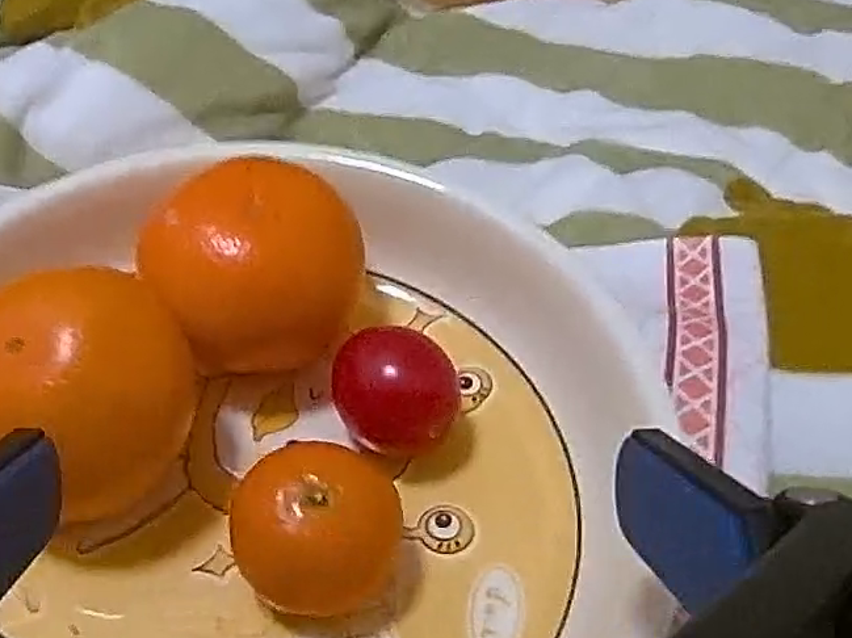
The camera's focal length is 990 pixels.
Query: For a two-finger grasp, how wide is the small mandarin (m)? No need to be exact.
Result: I'd say 0.04 metres.
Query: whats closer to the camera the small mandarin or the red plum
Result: The small mandarin, by the look of it.
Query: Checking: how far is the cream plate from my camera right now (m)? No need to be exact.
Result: Approximately 0.25 metres.
